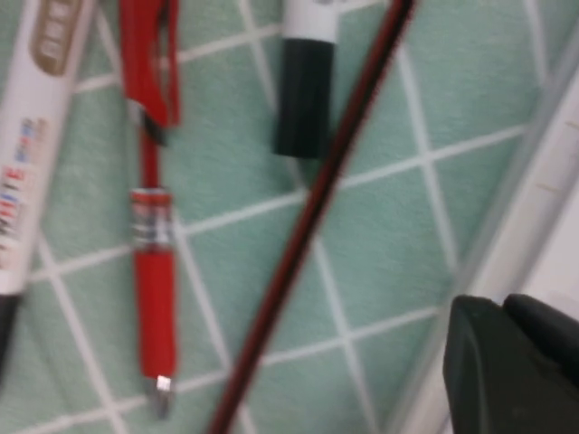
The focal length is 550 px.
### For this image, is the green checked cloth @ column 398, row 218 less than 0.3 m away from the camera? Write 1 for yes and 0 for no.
1

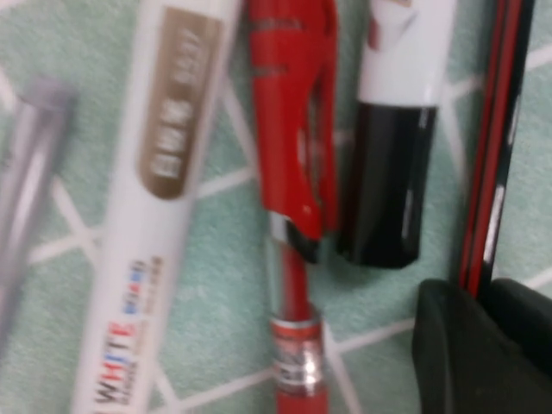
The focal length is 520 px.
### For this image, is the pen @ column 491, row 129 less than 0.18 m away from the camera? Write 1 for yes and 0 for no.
1

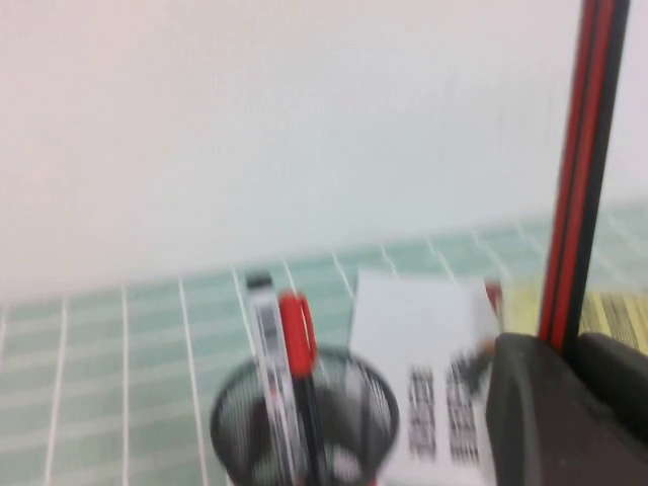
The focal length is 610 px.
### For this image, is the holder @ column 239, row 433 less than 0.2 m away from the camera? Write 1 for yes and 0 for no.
0

